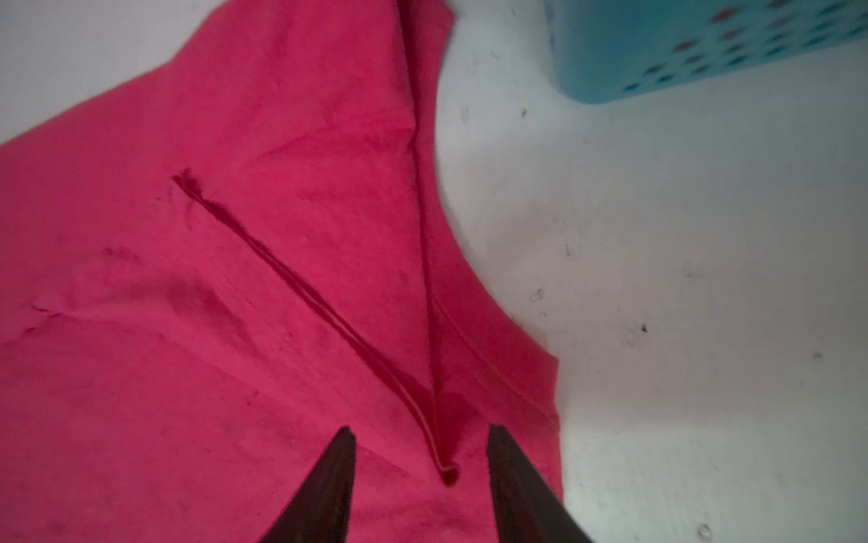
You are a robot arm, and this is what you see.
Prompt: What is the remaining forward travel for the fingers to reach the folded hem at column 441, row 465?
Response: 2.1 cm

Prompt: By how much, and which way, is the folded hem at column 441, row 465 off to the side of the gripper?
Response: 1.1 cm to the right

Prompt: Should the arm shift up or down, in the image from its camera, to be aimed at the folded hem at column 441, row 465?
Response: down

